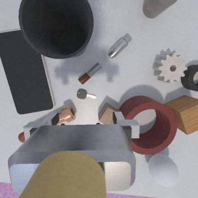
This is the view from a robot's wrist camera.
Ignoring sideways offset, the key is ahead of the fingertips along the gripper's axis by 3.1 inches.
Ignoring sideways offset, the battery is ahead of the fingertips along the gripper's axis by 2.7 inches.
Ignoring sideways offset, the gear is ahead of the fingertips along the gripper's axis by 2.7 inches.
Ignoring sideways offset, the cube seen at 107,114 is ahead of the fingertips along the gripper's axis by 2.1 inches.
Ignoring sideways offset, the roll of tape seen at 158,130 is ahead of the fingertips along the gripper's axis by 2.7 inches.
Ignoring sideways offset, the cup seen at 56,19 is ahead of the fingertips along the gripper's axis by 1.2 inches.
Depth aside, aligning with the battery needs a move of 0.1 inches to the right and 2.2 inches up.
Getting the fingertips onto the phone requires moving 4.7 inches to the left, 2.1 inches up and 2.7 inches forward.
